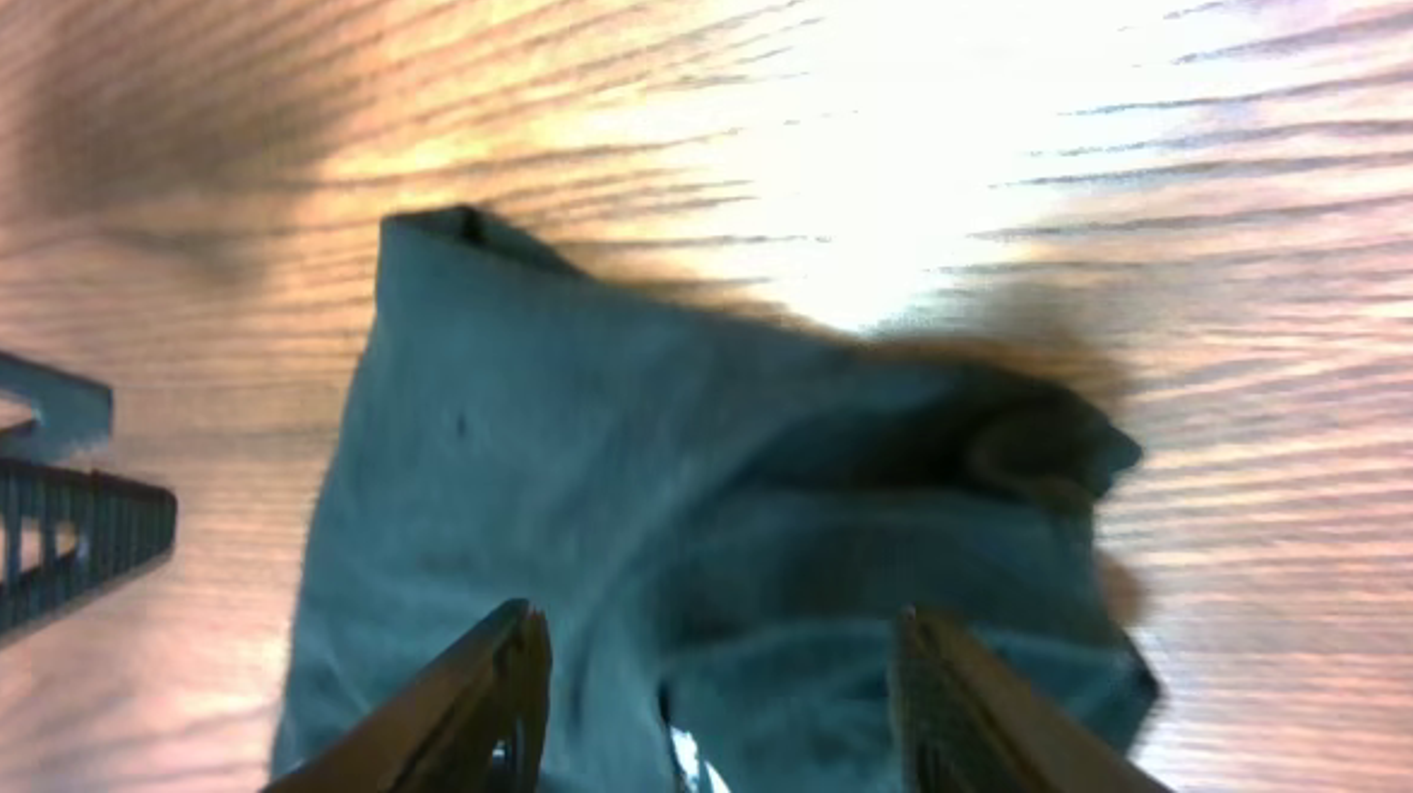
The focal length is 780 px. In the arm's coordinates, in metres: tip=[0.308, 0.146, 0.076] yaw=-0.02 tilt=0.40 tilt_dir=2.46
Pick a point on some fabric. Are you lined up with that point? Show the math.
Fabric: pixel (688, 472)
Where the gripper would land: (825, 468)
Offset right in the image ≈ -0.028 m
Offset up in the image ≈ -0.003 m
Image right, in the arm's axes = (cos(yaw), sin(yaw)) = (cos(-0.02), sin(-0.02)) = (1.000, -0.020)
Image up, in the arm's axes = (-sin(yaw), cos(yaw)) = (0.020, 1.000)
Move = offset right * image right + offset up * image up = -0.028 * (1.000, -0.020) + (-0.003) * (0.020, 1.000) = (-0.028, -0.002) m
New position = tip + move = (0.308, 0.146) + (-0.028, -0.002) = (0.280, 0.144) m
Distance to move = sqrt((-0.028)^2 + (-0.002)^2) = 0.028 m
Lined up (within 0.02 m)? 0.028 >= 0.02, so no
